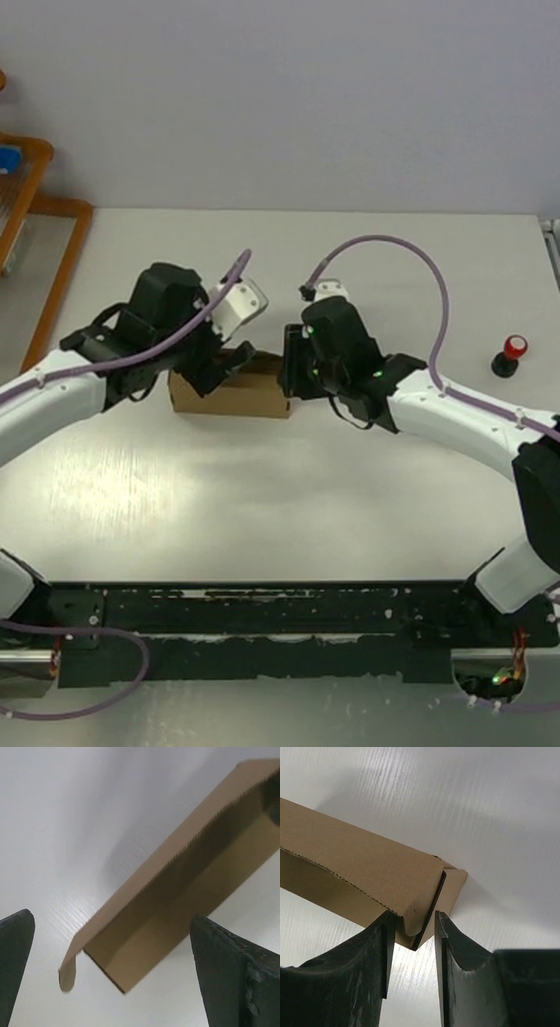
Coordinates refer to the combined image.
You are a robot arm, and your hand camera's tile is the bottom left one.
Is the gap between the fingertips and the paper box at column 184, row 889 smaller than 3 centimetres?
No
